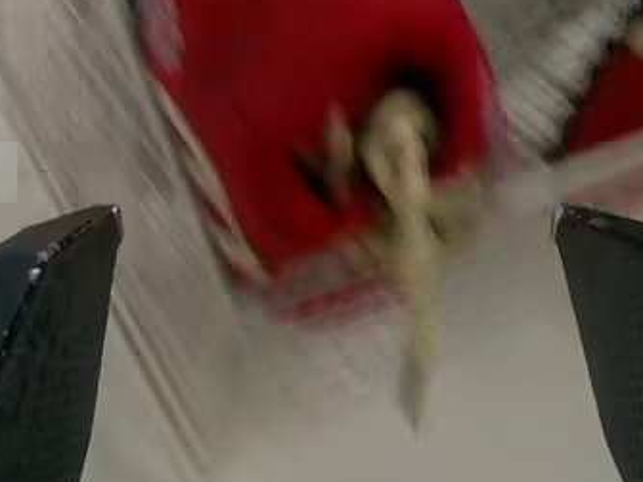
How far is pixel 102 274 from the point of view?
9.6 cm

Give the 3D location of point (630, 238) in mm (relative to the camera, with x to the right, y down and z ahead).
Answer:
(34, -1, 86)

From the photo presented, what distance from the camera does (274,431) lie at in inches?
9.89

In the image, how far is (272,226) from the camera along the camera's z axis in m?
0.14

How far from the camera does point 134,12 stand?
16.1 centimetres

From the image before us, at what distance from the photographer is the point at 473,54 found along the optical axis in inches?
5.22

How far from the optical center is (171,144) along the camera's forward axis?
6.27 inches

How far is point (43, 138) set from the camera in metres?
0.31

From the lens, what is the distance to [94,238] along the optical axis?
0.09 metres

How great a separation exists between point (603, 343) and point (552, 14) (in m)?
0.21

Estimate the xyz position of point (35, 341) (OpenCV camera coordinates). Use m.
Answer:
(-0.026, 0.009, 0.069)

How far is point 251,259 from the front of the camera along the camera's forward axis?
151mm

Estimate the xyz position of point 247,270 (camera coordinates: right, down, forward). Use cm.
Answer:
(-1.5, 0.6, 15.7)
